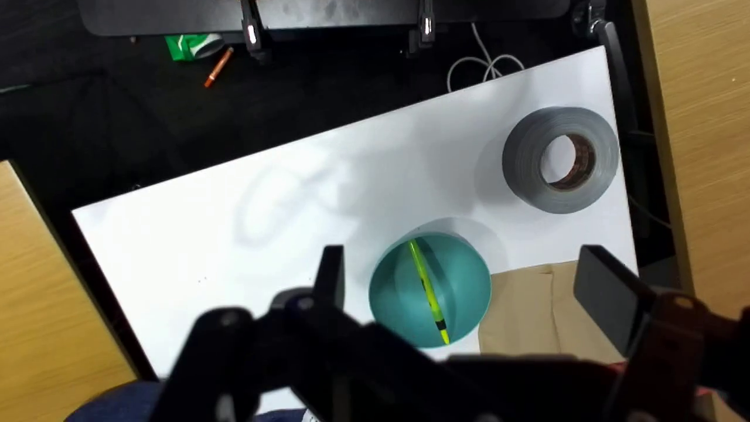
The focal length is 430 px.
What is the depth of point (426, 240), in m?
0.634
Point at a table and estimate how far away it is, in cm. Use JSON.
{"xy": [194, 252], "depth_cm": 59.7}
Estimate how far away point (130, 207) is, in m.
0.569
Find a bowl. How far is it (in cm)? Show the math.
Position in the image: (469, 293)
Edges: (383, 256), (481, 320)
Apparent size = sqrt((481 - 383)^2 + (320 - 256)^2) = 117 px
Physical size ≈ 16.9 cm
Distance = focal length * physical size / apparent size = 430 * 16.9 / 117 = 62.1 cm
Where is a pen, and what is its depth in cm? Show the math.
Position in the image: (428, 288)
Edges: (411, 240), (447, 343)
Apparent size = sqrt((447 - 411)^2 + (343 - 240)^2) = 109 px
Physical size ≈ 16.1 cm
Distance = focal length * physical size / apparent size = 430 * 16.1 / 109 = 63.5 cm
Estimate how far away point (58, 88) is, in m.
1.188
